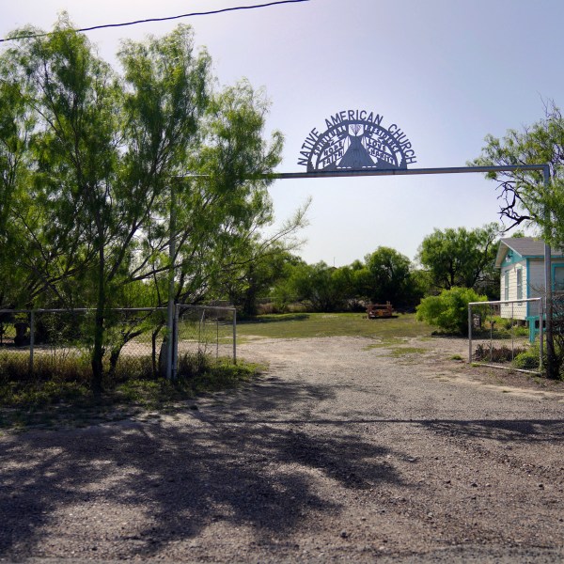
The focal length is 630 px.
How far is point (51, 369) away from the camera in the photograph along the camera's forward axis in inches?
535

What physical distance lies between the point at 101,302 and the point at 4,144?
3.60m

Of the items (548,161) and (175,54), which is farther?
(548,161)

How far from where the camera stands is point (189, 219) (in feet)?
41.8

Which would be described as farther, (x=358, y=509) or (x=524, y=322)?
(x=524, y=322)

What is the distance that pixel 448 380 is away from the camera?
578 inches

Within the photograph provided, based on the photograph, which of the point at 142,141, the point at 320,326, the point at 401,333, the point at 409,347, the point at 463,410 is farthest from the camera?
the point at 320,326

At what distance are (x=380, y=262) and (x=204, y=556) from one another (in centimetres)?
5346

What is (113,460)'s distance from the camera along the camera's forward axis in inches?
280

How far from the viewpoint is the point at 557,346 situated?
14.7m

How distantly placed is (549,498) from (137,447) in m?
4.70

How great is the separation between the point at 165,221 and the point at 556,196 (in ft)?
27.4

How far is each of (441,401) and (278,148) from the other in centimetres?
675

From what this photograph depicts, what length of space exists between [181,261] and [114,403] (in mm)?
3479

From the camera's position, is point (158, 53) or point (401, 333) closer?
point (158, 53)

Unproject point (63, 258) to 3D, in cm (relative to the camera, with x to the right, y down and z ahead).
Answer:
(-457, -48, 1306)

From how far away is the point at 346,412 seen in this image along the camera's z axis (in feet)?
33.6

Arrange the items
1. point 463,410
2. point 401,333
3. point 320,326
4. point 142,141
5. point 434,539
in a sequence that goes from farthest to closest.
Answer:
point 320,326
point 401,333
point 142,141
point 463,410
point 434,539

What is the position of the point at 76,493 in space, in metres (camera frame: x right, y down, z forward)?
(-1.92, 1.97, 5.84)

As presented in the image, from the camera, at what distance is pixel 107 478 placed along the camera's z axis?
6.32 m

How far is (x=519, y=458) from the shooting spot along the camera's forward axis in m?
7.09

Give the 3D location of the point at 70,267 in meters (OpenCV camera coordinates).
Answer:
(-4.44, -0.31, 13.09)

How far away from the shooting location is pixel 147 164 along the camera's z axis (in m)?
12.2
